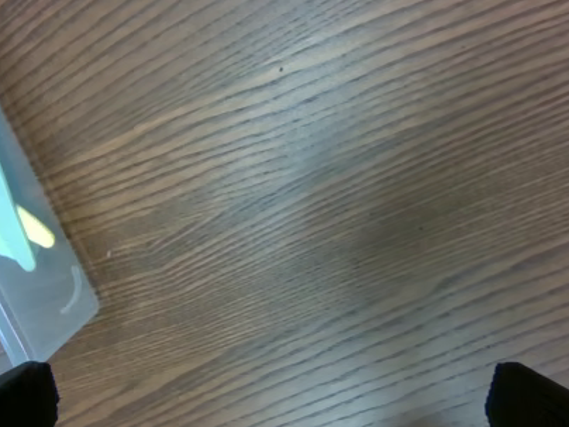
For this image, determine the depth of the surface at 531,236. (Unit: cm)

approximately 27.7 centimetres

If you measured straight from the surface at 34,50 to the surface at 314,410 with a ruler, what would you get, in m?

approximately 0.310 metres

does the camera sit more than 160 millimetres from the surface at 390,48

yes

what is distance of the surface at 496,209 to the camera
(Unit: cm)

approximately 27.7 centimetres

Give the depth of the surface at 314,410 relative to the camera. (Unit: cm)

approximately 31.6 centimetres

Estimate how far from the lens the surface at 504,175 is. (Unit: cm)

approximately 27.3 centimetres

